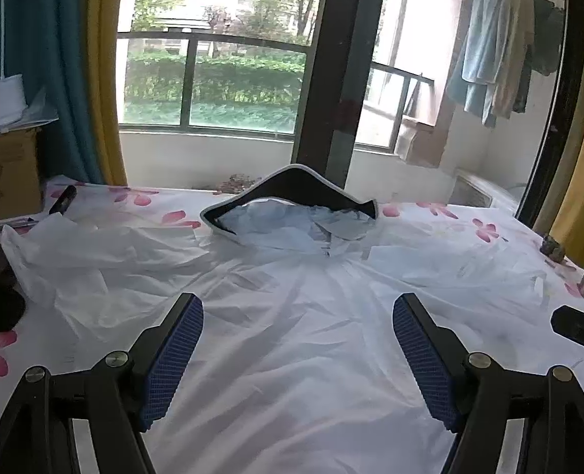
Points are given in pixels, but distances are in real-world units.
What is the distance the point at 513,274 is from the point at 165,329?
0.542 metres

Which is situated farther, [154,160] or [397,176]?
[397,176]

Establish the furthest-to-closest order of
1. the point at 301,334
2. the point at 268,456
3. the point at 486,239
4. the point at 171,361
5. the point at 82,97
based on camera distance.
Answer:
the point at 486,239, the point at 82,97, the point at 301,334, the point at 268,456, the point at 171,361

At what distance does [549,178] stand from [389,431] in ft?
3.121

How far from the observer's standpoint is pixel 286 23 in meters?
1.568

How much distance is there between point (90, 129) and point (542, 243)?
88.4 centimetres

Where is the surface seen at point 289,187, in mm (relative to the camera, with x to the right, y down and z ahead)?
(-4, -73, 460)

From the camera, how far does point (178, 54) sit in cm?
153.1

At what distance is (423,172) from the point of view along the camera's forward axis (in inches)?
83.25

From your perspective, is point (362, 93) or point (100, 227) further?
point (362, 93)

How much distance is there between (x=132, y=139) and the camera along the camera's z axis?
64.56 inches

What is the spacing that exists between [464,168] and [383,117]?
75.6cm

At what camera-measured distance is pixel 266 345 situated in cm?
28.0

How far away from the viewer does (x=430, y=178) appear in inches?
84.51

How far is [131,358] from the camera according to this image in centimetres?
7.3

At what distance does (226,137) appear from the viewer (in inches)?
69.76

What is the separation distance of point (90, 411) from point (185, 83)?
1933 mm

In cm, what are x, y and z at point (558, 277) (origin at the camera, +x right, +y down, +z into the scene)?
(49.9, 8.8, 42.9)

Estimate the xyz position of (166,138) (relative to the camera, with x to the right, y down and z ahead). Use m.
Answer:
(-0.751, -0.573, 1.692)

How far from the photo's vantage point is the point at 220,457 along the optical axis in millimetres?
176

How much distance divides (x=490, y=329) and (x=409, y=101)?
82.08 inches

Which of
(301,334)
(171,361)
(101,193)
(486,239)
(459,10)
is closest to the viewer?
(171,361)

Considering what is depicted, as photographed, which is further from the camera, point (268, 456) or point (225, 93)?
point (225, 93)
